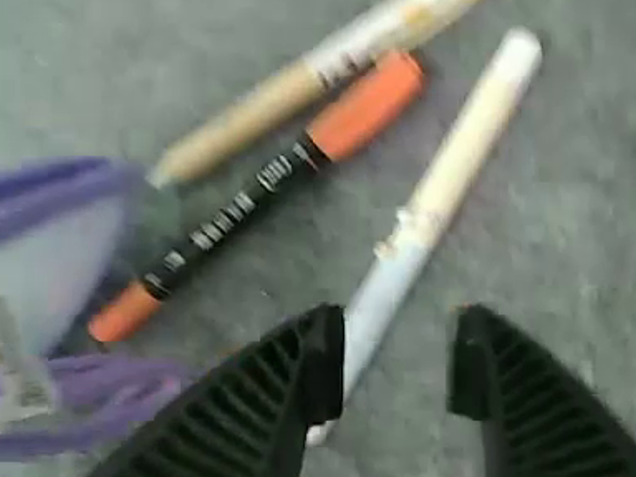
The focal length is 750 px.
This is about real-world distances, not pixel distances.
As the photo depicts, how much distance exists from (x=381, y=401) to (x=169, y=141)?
120mm

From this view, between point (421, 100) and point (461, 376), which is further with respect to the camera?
point (421, 100)

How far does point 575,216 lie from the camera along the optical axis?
218 millimetres

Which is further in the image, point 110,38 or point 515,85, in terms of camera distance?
point 110,38

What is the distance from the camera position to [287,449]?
0.359 feet

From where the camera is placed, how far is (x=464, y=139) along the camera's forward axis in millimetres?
230

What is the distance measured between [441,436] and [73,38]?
0.673 ft

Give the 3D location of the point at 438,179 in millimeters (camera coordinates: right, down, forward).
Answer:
(38, -18, 233)

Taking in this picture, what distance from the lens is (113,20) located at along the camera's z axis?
0.294 meters

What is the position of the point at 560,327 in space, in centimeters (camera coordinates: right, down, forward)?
(7.1, 2.6, 21.8)

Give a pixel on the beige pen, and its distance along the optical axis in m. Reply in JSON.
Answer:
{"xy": [343, 52], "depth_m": 0.246}

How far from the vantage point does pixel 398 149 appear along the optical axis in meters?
0.244

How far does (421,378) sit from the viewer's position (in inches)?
9.26

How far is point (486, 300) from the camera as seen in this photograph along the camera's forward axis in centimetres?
22.8

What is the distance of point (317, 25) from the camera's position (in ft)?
0.844

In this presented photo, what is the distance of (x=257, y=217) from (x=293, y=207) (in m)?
0.013

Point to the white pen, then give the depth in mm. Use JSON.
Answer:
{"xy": [443, 184], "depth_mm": 232}

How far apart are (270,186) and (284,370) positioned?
14.0cm
